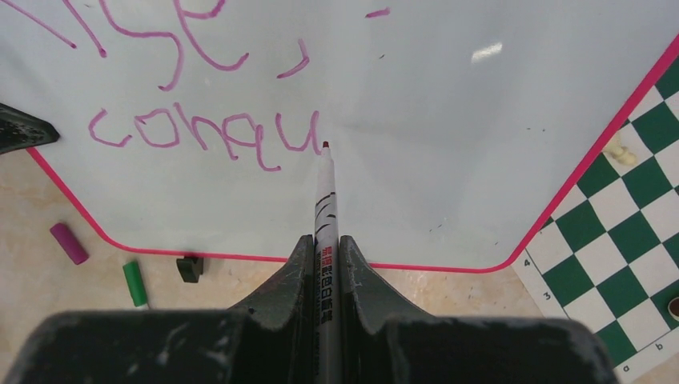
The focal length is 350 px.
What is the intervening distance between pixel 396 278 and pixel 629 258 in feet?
0.72

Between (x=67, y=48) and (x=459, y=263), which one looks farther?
(x=459, y=263)

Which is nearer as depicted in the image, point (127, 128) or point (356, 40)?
point (356, 40)

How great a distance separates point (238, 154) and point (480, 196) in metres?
0.16

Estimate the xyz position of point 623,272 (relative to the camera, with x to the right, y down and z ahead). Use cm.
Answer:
(26.7, 7.3, 32.2)

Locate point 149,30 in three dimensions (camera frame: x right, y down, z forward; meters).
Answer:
(-0.088, -0.076, 0.159)

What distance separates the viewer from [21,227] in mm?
328

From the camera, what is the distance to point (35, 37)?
0.16 meters

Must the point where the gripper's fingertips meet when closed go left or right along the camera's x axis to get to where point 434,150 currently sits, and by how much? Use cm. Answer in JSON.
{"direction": "right", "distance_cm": 6.0}

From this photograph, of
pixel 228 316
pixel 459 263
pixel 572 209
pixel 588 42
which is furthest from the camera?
pixel 572 209

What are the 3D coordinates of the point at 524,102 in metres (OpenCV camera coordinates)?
(0.095, -0.047, 0.177)

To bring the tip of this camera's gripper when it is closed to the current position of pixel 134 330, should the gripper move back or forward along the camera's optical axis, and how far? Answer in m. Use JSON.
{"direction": "back", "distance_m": 0.116}

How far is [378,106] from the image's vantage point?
18.3 centimetres

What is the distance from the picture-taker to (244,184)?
235 millimetres

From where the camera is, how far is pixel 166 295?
0.33m

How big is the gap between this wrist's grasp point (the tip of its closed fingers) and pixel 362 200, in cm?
9.5

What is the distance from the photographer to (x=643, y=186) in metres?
0.32

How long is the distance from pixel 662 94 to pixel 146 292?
1.707 feet

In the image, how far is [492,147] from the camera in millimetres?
200

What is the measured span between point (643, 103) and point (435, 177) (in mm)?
255

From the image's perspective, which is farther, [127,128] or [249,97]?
[127,128]

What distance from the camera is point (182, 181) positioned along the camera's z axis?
0.777 feet

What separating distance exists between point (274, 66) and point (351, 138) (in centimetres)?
5.9

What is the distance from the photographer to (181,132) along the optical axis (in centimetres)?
20.4

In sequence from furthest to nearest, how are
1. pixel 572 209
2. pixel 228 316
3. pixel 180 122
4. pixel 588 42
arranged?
1. pixel 572 209
2. pixel 180 122
3. pixel 588 42
4. pixel 228 316

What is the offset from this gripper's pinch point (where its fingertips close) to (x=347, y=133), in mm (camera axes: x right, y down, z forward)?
(9, -55, 49)

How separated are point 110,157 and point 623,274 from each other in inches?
17.26
